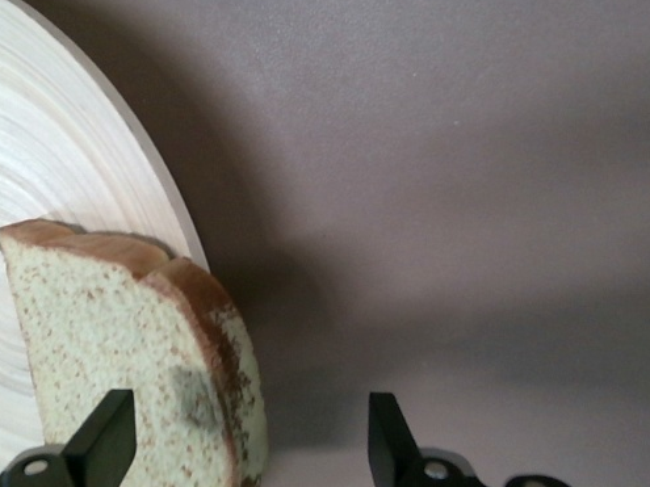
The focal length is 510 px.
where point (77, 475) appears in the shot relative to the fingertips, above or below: below
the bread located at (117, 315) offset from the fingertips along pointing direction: 0.8 in
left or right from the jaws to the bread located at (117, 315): left
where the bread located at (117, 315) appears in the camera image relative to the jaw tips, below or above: above
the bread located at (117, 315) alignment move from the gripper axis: 1.9 in to the left and 1.0 in up
